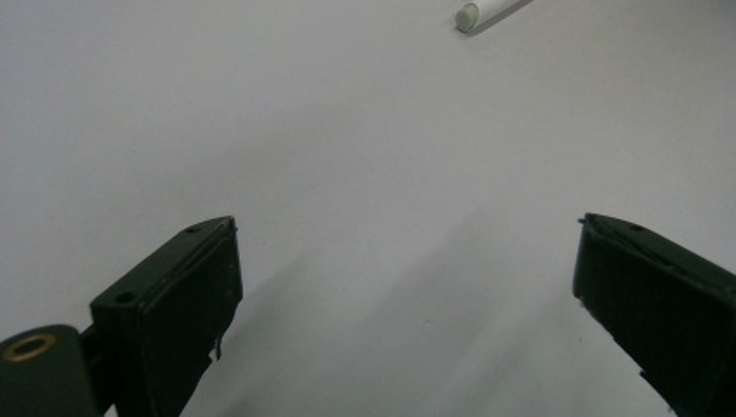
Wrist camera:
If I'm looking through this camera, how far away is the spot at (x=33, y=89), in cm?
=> Somewhere near 15.4 cm.
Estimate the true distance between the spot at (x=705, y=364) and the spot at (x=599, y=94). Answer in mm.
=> Roughly 157 mm in a straight line.
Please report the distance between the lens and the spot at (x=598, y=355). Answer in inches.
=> Close to 4.6 in.
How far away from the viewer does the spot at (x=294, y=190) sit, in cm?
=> About 14.0 cm.
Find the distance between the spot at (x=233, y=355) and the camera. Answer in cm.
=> I'd say 10.9 cm.
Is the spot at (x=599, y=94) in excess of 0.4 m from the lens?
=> nope
